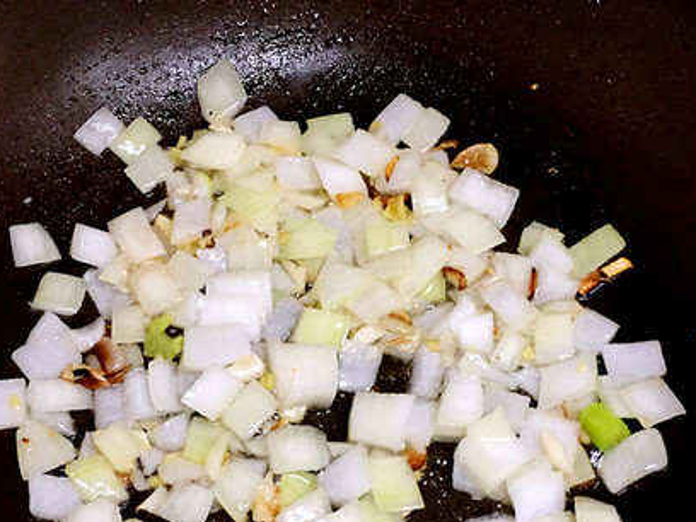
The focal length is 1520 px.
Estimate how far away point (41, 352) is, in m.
0.384
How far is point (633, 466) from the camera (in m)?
0.374
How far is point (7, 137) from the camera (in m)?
0.400
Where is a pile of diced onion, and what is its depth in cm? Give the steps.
Position in the image: (282, 348)
Endpoints: (26, 343), (661, 440)
Span in pixels = sqrt((661 - 26)^2 + (440 - 343)^2) = 642 px
Physical span ≈ 15.9 cm
Depth = focal length * physical span / span in pixels = 1520 * 15.9 / 642 = 37.6 cm
